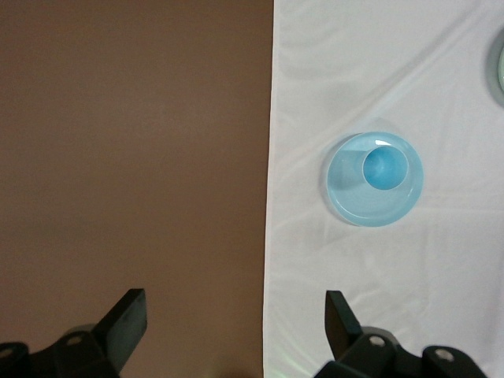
Tell me how far into the scene the blue plate sits, measured from the camera. Use inches. A rough figure will do.
24
Looking at the blue plate, how wide is it, in inches? A rough figure will do.
7
Does the blue cup measure less than 2 inches from side to side?
No
What is the distance between the blue cup located at [384, 169] and the blue plate located at [354, 203], measured point to point, in inches? A rough figure will do.
3
